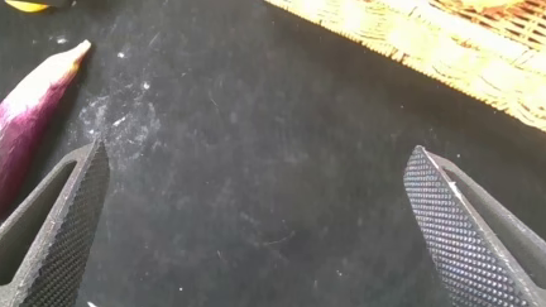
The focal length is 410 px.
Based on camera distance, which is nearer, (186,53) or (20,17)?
(186,53)

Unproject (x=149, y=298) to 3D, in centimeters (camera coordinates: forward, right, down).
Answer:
(28.6, -9.0, 10.6)

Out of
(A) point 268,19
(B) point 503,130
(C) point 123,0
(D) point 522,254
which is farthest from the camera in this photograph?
(C) point 123,0

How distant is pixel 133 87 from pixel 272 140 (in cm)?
12.5

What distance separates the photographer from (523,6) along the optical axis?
0.273 meters

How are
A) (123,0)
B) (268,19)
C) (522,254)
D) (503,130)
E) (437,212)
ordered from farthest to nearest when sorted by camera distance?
(123,0)
(268,19)
(503,130)
(437,212)
(522,254)

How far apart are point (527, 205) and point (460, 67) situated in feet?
0.295

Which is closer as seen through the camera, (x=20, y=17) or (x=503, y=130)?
(x=503, y=130)

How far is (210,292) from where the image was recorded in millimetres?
279

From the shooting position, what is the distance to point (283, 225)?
0.279m

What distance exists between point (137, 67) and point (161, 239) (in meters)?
0.141

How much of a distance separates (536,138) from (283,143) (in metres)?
0.152

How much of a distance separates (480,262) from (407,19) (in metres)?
0.172

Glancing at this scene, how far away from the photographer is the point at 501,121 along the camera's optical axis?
0.881 feet

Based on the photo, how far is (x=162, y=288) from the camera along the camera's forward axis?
28.6cm

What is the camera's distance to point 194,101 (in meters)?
0.313

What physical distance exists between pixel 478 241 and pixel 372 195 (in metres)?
0.178

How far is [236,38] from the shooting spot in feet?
1.040

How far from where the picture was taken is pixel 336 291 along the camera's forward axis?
0.264m

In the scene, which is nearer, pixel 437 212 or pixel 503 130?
pixel 437 212

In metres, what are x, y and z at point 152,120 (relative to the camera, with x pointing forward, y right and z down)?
(0.316, -0.095, -0.026)

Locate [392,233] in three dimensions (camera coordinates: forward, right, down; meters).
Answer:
(0.266, 0.074, 0.050)

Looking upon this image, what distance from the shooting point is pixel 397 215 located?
0.267 metres
